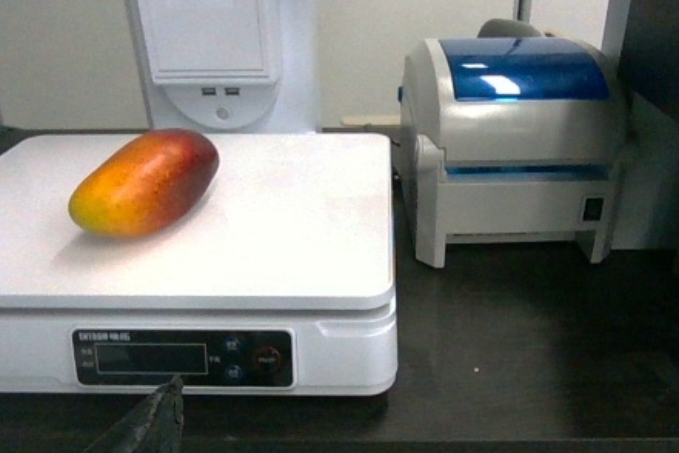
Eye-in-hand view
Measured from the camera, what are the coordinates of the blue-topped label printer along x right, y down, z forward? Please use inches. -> (4.5, -4.4, 19.7)
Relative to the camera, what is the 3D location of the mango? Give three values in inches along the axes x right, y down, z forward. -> (-5.6, -1.9, 15.7)
